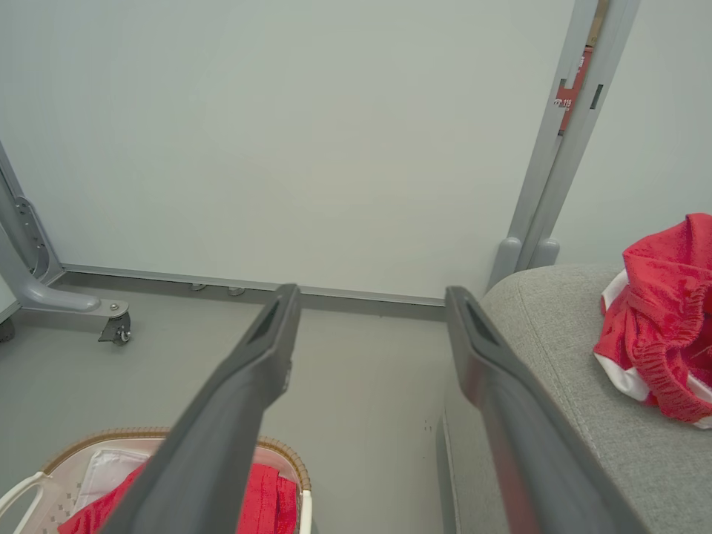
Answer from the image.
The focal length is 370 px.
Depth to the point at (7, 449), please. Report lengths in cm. 54.0 cm
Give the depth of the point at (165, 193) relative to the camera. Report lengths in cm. 71.1 cm
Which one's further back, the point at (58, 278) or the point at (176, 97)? the point at (58, 278)
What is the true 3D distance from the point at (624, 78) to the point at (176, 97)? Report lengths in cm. 68.8 cm
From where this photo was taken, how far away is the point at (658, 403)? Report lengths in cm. 22.6 cm
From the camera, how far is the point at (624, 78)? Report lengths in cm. 52.7 cm
